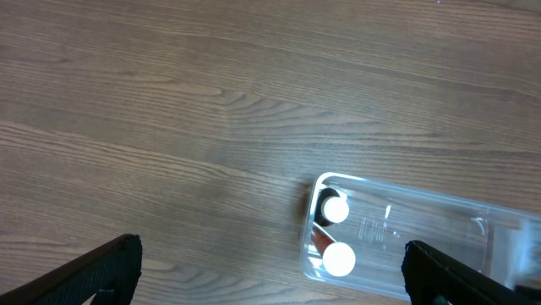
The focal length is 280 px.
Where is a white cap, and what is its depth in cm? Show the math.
Position in the image: (339, 255)
Endpoints: (338, 242), (338, 276)
Size in pixels = 276 - 242 = 34 px
Actual size ≈ 3.5 cm
Depth = focal length × actual size / size in pixels = 280 × 3.5 / 34 = 28.8 cm
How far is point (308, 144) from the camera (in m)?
0.444
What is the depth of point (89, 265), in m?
0.070
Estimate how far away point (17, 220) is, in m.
0.411
